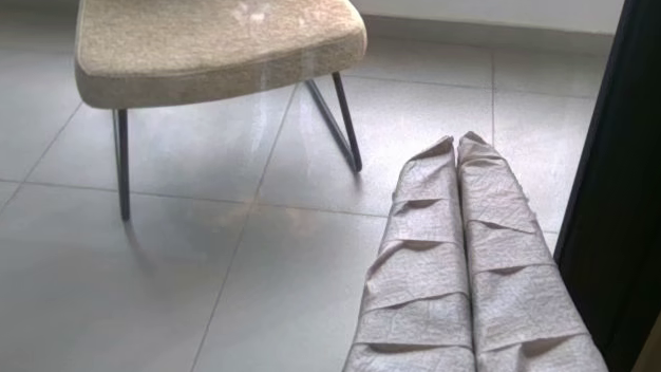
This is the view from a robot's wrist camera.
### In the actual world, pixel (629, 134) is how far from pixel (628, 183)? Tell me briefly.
That's roughly 5.4 cm.

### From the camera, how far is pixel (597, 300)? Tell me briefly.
About 70.5 cm.

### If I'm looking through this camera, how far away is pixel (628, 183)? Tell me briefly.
Roughly 60.9 cm.

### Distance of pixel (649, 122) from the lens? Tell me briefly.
About 56.6 cm from the camera.

